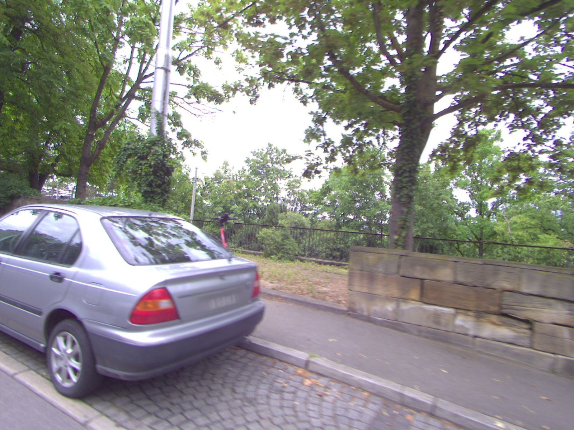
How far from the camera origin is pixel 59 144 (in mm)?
14586

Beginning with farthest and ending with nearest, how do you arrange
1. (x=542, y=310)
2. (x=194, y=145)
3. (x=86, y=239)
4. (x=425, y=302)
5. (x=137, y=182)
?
(x=194, y=145) → (x=137, y=182) → (x=425, y=302) → (x=542, y=310) → (x=86, y=239)

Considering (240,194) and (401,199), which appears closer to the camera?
(401,199)

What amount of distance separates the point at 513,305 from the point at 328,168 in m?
6.03

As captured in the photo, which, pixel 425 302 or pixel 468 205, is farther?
pixel 468 205

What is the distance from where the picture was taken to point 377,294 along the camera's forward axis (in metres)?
4.80

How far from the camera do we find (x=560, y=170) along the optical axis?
27.6 ft

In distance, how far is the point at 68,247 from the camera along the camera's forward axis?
2973 millimetres

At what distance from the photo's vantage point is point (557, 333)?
12.3 feet

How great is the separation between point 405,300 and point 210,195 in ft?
96.6

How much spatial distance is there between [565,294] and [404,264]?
1.66 metres

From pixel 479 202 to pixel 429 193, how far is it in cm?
839

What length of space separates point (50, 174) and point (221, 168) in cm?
1758

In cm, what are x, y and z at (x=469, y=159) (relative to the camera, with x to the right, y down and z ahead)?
(460, -134, 903)

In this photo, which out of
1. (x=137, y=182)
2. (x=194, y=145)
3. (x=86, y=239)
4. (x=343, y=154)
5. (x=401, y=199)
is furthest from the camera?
(x=194, y=145)

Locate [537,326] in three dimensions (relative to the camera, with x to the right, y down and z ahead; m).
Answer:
(2.72, 1.18, 3.86)

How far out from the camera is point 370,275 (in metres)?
4.87

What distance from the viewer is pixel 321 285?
6974 millimetres

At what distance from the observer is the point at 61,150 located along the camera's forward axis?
12622 mm

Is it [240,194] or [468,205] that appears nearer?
[468,205]

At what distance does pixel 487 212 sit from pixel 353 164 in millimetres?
25451

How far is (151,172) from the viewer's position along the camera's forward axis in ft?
25.9

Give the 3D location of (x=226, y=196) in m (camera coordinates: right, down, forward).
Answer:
(-6.12, -1.77, 35.84)
